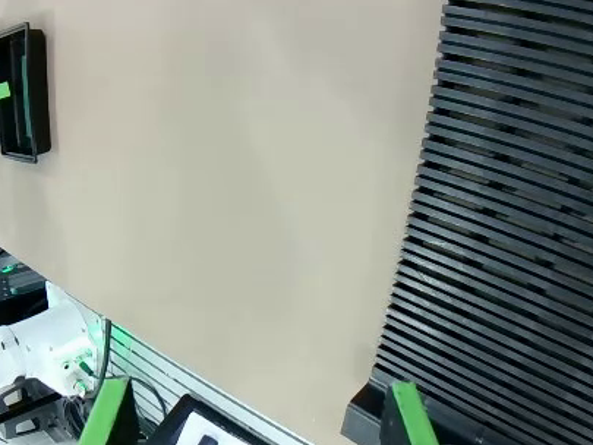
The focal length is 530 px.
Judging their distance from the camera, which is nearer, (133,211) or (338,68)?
(338,68)

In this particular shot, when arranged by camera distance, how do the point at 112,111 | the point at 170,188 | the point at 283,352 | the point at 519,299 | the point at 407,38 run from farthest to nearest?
the point at 112,111
the point at 170,188
the point at 283,352
the point at 407,38
the point at 519,299

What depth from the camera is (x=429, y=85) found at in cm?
31.5

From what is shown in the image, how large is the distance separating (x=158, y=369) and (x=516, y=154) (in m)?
0.73

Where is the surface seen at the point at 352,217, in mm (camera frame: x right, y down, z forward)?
(40, -4, 373)

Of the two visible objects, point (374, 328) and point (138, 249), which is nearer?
point (374, 328)

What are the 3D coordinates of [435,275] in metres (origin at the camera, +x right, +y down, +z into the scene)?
(0.086, 0.032, 0.313)

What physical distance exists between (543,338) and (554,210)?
0.07m

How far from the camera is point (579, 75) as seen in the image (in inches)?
9.35

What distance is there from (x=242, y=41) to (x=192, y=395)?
0.58 m

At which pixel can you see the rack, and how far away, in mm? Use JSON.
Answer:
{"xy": [574, 182], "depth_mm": 251}

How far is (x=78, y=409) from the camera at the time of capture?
1085mm

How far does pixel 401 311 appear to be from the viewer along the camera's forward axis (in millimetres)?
333

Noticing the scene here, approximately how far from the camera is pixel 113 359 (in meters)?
0.94

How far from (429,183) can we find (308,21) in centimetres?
15.1

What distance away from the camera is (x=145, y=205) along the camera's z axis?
52.9 centimetres

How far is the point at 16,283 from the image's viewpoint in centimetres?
197.2

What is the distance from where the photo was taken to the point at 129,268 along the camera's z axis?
0.57 m
